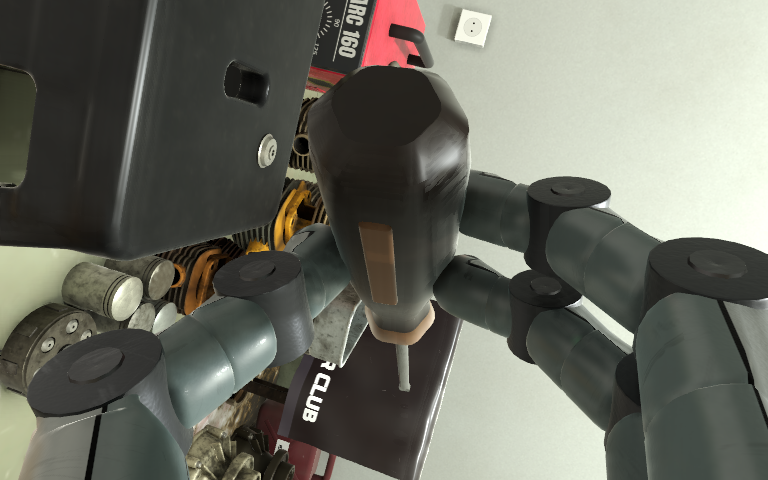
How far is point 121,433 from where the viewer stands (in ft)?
0.224

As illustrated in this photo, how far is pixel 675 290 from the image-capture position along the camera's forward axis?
0.070 meters

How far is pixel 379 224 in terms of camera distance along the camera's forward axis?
9.4cm

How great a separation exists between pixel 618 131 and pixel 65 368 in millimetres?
1538

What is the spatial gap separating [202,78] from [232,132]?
67 millimetres

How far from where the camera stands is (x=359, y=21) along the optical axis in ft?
2.028

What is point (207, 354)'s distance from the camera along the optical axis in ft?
0.290

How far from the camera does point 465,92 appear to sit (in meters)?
1.469

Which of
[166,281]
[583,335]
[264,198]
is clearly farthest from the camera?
[166,281]

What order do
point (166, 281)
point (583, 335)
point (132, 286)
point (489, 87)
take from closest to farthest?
point (583, 335) < point (132, 286) < point (166, 281) < point (489, 87)

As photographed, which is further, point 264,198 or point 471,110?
point 471,110

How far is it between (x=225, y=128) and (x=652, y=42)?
53.63 inches

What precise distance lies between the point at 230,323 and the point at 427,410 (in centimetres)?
105.6

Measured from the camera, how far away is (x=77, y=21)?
11.32 inches

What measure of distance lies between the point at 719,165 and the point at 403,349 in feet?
4.902

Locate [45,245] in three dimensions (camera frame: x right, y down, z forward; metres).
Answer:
(-0.210, 0.003, 0.314)

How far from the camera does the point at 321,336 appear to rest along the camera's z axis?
70.4cm

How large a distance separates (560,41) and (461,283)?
1.478m

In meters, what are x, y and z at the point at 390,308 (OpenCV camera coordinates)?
(0.002, 0.019, 0.139)

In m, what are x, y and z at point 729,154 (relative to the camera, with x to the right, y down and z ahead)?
(0.934, -0.231, 1.368)

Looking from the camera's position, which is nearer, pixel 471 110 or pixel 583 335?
pixel 583 335

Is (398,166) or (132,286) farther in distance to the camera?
(132,286)

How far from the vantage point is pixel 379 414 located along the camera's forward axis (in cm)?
108.0
